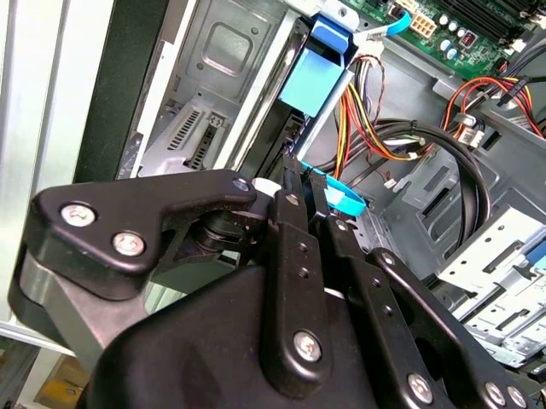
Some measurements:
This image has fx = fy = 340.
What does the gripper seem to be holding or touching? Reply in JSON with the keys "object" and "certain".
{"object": "bright blue plastic piece at the fingertips", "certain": false}
Which is the far one, the spot at pixel (333,298) or the spot at pixel (246,137)? Format: JSON
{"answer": "spot at pixel (246,137)"}
How far away does the spot at pixel (469,155) sit from the point where this was shot (cm)? Format: JSON
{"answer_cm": 24.4}
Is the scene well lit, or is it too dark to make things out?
It's well lit, with bright highlights on the metal surfaces.
How much further from the lens than the spot at pixel (304,66) is the spot at pixel (148,146) (cm)? Format: JSON
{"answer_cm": 6.4}
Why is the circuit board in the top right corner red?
The circuit board there is actually green, not red.
Determine whether the spot at (317,80) or the spot at pixel (526,175) is closer to the camera. Format: JSON
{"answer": "spot at (317,80)"}
